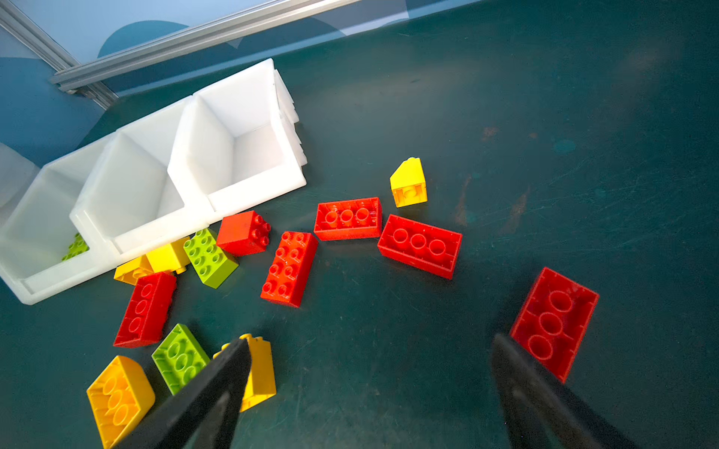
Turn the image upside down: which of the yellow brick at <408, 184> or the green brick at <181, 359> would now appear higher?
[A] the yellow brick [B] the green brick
B
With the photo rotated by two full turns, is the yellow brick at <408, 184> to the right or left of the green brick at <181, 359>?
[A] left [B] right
B
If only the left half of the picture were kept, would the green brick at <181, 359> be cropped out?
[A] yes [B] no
B
